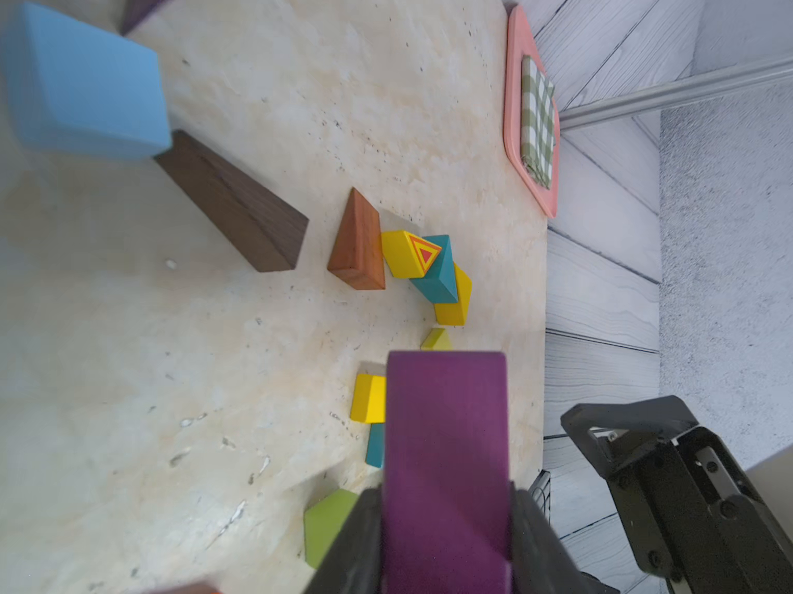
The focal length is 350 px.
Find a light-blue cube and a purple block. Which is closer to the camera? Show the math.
Light-blue cube: at (85, 91), depth ≈ 10.2 cm
Purple block: at (445, 488), depth ≈ 7.7 cm
Compare the depths: 7.7 < 10.2
Closer: purple block
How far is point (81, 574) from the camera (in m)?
0.122
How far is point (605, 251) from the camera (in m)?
0.732
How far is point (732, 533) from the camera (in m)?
0.160
